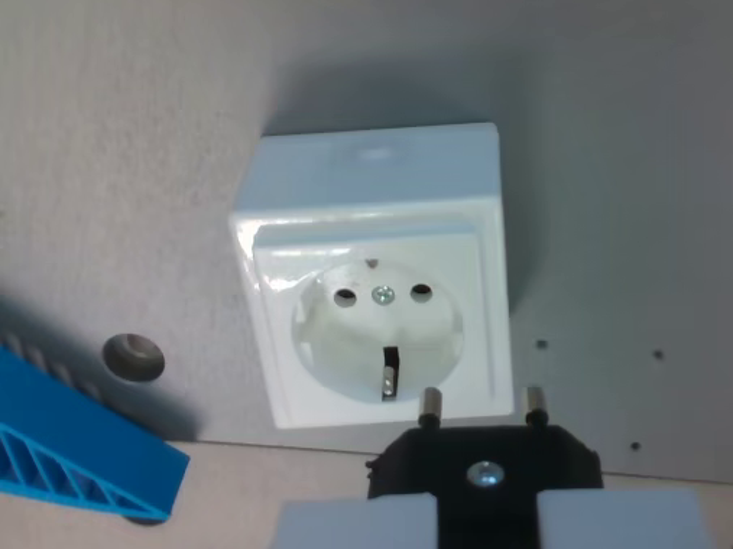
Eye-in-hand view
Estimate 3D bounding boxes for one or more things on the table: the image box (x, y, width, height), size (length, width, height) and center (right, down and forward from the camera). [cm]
1. white power socket: [230, 124, 285, 304], [6.0, 5.9, 5.0], [0.5, -0.2, 22.4] cm

